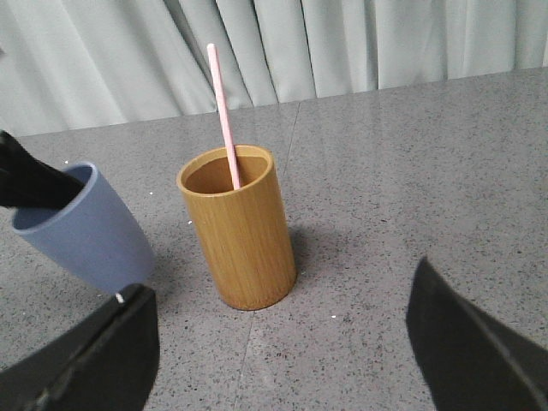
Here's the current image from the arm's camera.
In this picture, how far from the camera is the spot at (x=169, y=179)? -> The camera is 624 millimeters from the spot at (x=169, y=179).
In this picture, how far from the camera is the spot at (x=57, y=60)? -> The camera is 802 millimeters from the spot at (x=57, y=60).
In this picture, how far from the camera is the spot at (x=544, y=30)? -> The camera is 660 millimeters from the spot at (x=544, y=30).
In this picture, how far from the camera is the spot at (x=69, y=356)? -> The camera is 78 millimeters from the spot at (x=69, y=356).
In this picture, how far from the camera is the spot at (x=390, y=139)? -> The camera is 594 millimeters from the spot at (x=390, y=139).
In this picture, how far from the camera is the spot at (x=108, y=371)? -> The camera is 87 millimeters from the spot at (x=108, y=371).
